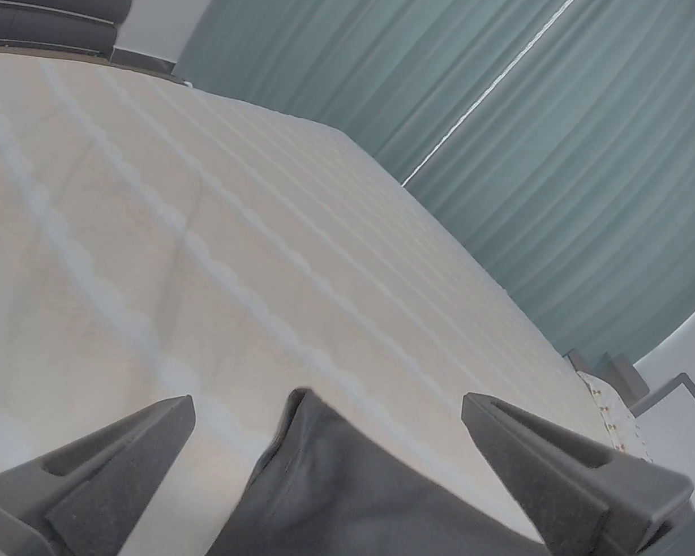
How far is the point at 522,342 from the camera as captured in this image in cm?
69.7

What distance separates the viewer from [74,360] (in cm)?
9.4

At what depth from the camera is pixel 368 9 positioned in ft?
3.60

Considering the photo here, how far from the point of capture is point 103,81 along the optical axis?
0.747ft

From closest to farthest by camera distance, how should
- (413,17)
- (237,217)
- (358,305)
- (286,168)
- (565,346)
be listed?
(237,217) → (358,305) → (286,168) → (413,17) → (565,346)

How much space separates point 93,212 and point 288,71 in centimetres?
157.9

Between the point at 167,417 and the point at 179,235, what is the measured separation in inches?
5.66

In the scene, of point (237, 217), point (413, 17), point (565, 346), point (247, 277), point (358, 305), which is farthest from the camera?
point (565, 346)

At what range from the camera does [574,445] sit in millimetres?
54

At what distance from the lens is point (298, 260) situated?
265 millimetres

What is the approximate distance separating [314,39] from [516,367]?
162.8cm

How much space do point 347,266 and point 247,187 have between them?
138 mm

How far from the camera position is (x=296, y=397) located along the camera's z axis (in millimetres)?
164

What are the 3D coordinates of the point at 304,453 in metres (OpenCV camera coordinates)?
(-0.020, 0.087, 0.133)

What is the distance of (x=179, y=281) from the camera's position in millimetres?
161

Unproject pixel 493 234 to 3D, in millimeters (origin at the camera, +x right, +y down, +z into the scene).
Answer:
(693, -198, 1309)

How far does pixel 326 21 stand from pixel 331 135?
2.892 ft

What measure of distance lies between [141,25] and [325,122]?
4.423 feet

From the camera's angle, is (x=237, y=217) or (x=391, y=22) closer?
(x=237, y=217)

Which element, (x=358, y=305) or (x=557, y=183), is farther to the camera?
(x=557, y=183)

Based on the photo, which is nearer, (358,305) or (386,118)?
(358,305)

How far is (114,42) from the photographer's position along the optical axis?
1035 millimetres

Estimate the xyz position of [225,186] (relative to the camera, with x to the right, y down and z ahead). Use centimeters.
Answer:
(-11.9, -8.9, 26.4)
